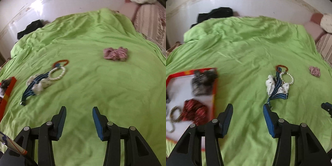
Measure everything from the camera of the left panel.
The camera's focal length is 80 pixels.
<question>How much distance separates the camera from point (101, 110)? A rough figure will do.</question>
<answer>~16 cm</answer>
<question>What's the depth to the pink striped scrunchie at (115, 54)? A rough figure will do.</question>
<answer>~23 cm</answer>
<question>Say which is more distant from the camera: point (104, 92) or point (27, 55).</question>
<answer>point (27, 55)</answer>
